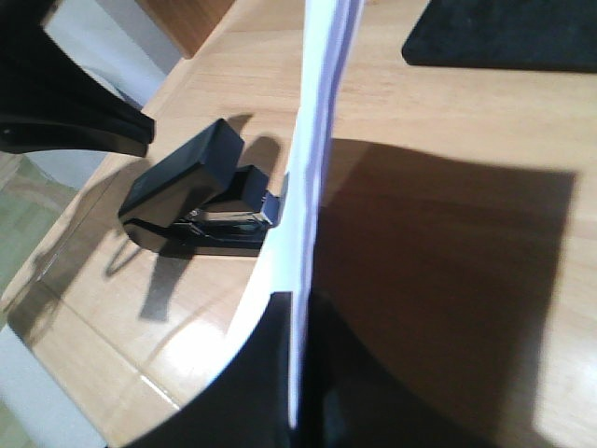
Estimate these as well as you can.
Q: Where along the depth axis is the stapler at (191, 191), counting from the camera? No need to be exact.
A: 10 inches
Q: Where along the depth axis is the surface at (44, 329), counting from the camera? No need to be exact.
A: 14 inches
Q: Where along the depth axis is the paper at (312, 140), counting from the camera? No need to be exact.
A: 4 inches
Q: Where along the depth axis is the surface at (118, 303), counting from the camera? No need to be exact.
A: 13 inches
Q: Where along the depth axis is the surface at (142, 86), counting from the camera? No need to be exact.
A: 26 inches
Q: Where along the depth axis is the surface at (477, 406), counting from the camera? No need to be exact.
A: 7 inches
